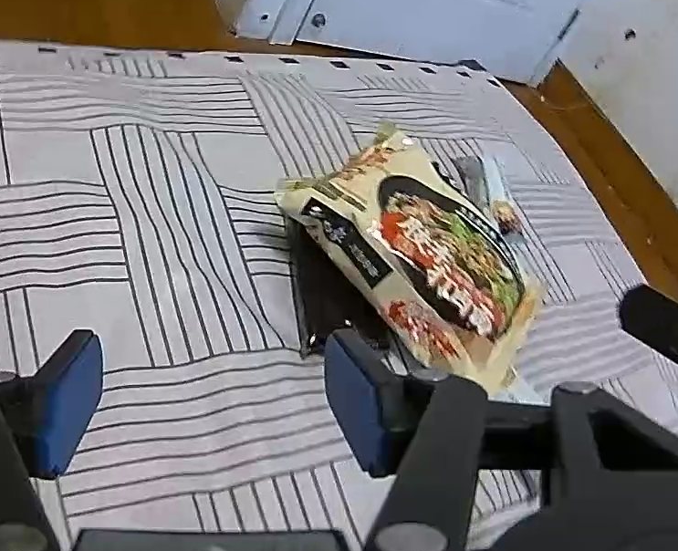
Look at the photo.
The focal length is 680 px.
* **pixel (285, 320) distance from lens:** 397 millimeters
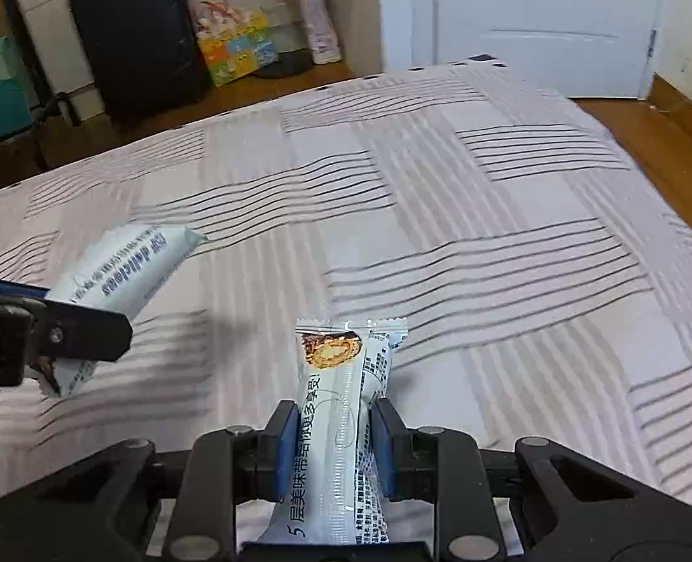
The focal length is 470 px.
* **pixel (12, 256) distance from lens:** 344 millimeters
